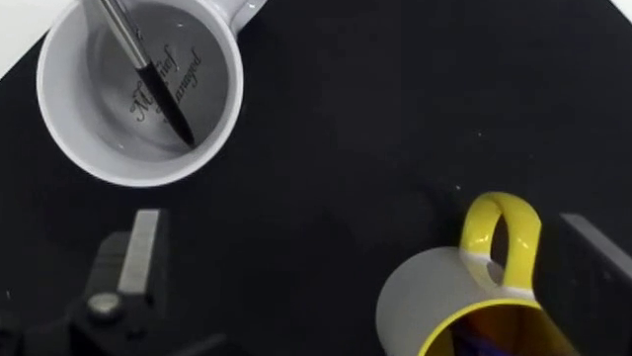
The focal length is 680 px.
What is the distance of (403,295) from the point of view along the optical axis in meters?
0.36

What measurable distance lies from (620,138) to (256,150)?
198 millimetres

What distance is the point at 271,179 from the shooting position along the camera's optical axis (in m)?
0.38

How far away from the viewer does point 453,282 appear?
334 mm

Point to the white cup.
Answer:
(428,299)

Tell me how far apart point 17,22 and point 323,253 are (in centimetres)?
22.0

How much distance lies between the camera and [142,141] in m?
0.36

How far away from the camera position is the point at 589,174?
0.40 metres

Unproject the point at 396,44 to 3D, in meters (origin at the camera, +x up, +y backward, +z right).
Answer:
(0.074, -0.380, 0.043)

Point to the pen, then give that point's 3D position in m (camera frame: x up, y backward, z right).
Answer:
(139, 55), at (0.055, -0.295, -0.079)

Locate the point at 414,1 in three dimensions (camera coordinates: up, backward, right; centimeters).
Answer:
(9.7, -37.8, 5.2)

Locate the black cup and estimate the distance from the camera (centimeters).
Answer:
(66,94), 30.5 centimeters

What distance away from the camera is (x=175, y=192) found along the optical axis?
0.38m

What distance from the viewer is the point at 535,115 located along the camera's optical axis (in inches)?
15.37

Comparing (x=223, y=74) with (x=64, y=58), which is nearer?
(x=64, y=58)

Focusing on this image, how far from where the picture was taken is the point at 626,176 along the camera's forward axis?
39.8 cm

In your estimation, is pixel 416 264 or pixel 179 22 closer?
pixel 179 22

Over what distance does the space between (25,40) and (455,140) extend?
250 mm

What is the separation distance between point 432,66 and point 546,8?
6.7cm

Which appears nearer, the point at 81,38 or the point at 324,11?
the point at 81,38
